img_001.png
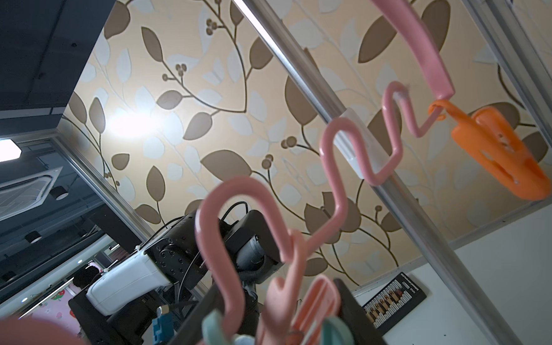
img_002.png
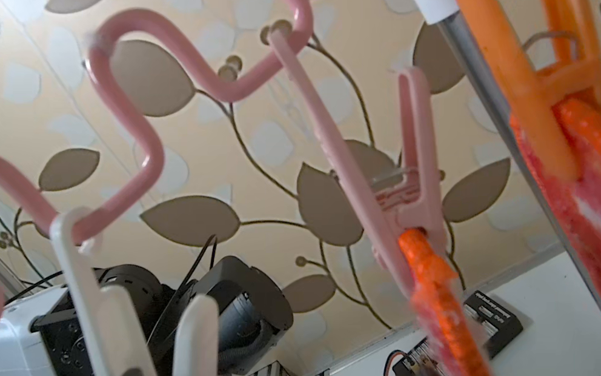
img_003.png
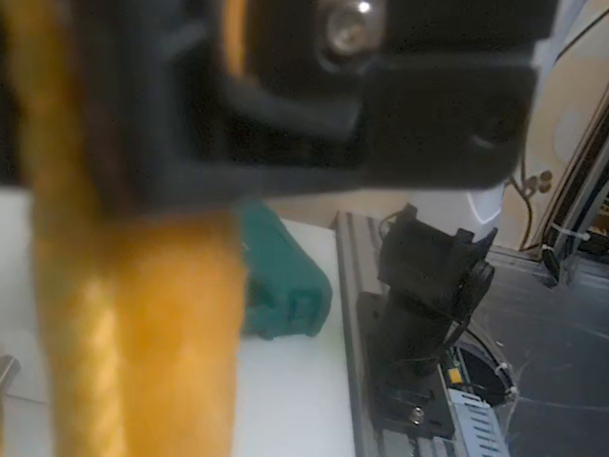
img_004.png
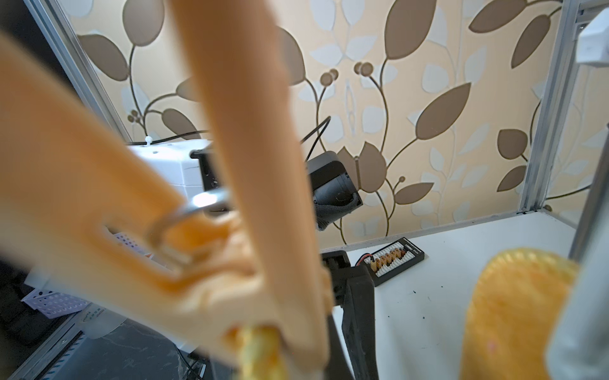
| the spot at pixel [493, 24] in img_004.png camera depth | 45.3 centimeters. |
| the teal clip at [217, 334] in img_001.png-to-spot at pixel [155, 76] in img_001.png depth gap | 51.4 centimeters. |
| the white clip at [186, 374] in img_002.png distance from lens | 10.2 centimeters. |
